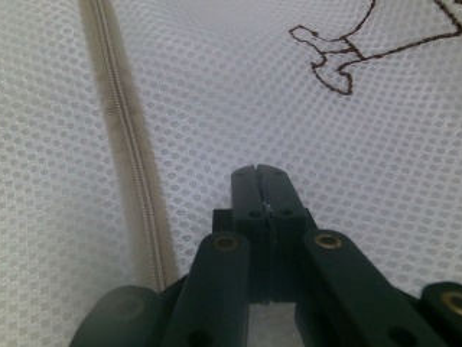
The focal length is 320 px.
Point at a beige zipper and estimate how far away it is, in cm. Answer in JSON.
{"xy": [147, 220], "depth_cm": 10.2}
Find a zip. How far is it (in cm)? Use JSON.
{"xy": [162, 271], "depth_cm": 9.6}
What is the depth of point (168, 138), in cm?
11.7
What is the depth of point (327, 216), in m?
0.108
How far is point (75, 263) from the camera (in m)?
0.096
